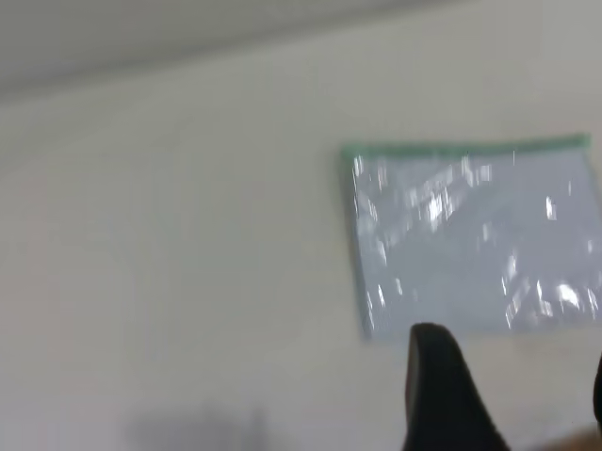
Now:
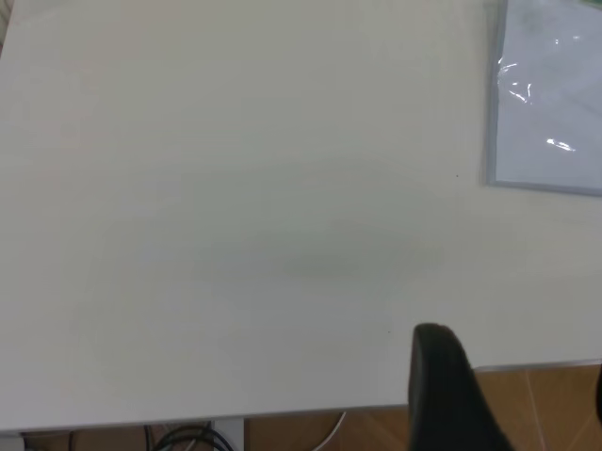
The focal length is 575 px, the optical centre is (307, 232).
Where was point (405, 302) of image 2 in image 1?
out of view
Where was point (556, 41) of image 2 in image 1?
[394, 203]
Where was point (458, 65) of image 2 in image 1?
[319, 239]
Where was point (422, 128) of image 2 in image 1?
[301, 309]
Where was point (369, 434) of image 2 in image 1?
out of view
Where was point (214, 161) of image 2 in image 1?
[121, 390]
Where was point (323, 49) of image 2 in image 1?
[197, 246]
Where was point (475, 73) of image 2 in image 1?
[334, 246]
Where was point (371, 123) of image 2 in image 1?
[257, 315]
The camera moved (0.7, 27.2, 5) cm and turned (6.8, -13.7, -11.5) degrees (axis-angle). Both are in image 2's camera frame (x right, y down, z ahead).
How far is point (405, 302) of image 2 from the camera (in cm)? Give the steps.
Same point in image 1: out of view, so can't triangulate
Depth by eye ≈ 49.1 cm
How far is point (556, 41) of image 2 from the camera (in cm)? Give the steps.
Same point in image 1: (394, 203)
Lens distortion: small
With the camera's turn undone = (394, 203) rotated by (-6.8, 13.7, 11.5) degrees = (540, 305)
Parallax in y = 305 - 41 = 264 px
Pixels from centre = 305 - 232 = 73 px
Depth = (focal length · move down - pixels from centre · move ahead) / parallax = (575 · 27.2 - 73 · 5) / 264 = (15640 - 365) / 264 = 15275 / 264 = 57.9 cm
